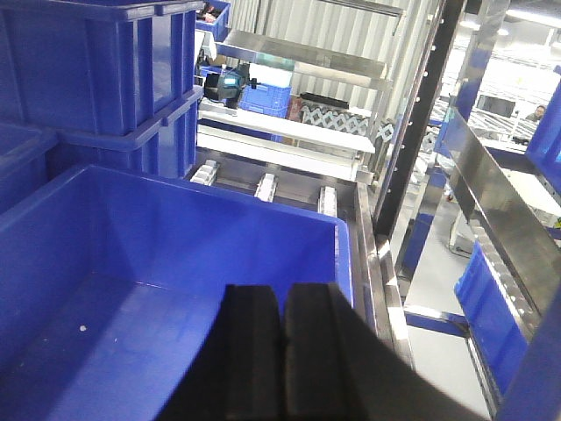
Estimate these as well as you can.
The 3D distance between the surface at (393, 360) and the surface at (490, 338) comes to 96cm.
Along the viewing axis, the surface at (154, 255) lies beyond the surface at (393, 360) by 52cm.
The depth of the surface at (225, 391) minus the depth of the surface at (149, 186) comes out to -48cm.
